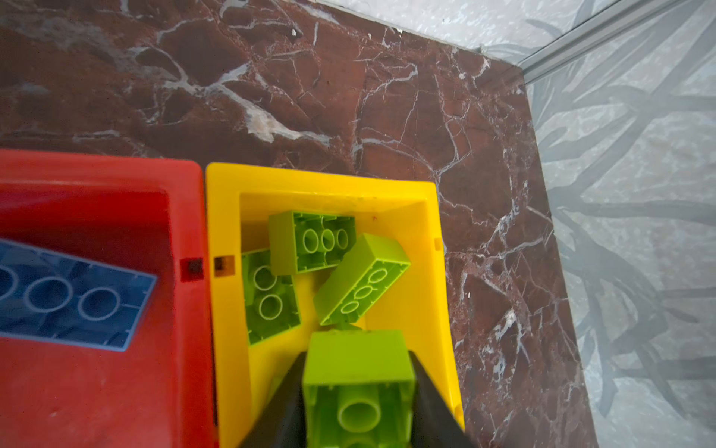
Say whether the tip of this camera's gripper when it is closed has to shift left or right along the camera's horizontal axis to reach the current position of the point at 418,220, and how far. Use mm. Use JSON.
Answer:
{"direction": "right", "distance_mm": 38}

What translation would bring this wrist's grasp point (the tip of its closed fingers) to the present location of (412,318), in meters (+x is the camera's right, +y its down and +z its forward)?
(0.036, 0.006, 0.066)

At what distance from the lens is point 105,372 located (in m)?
0.122

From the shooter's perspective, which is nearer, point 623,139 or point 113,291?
point 113,291

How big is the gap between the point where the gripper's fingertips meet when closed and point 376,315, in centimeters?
10.0

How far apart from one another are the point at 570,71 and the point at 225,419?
58.5 cm

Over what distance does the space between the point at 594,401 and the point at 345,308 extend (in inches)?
22.50

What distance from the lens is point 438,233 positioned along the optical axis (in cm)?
15.0

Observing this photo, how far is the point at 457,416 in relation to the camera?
0.142 metres

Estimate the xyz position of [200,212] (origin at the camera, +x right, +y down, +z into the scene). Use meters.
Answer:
(-0.053, -0.003, 0.086)

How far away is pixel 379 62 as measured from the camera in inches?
9.65

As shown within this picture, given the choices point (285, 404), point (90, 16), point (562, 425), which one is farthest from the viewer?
point (562, 425)

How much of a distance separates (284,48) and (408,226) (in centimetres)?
15.9

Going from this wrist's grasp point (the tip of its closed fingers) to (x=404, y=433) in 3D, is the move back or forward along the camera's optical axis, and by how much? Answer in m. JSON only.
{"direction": "back", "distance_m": 0.020}

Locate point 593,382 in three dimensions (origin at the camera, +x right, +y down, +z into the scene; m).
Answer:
(0.418, 0.263, 0.442)

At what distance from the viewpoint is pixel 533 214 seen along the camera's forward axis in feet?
1.246

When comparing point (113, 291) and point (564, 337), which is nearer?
point (113, 291)

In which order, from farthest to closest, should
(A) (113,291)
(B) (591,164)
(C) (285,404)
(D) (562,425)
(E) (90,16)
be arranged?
1. (B) (591,164)
2. (D) (562,425)
3. (E) (90,16)
4. (A) (113,291)
5. (C) (285,404)

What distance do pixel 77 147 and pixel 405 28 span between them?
1.036 ft

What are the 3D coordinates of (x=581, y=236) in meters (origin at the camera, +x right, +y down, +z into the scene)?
(0.384, 0.021, 0.429)

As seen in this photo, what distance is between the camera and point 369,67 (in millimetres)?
237

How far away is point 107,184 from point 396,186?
0.115m

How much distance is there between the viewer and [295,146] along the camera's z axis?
19.0cm

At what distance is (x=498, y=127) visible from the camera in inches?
13.84

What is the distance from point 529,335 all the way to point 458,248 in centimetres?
17.5

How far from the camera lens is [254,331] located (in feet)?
0.457
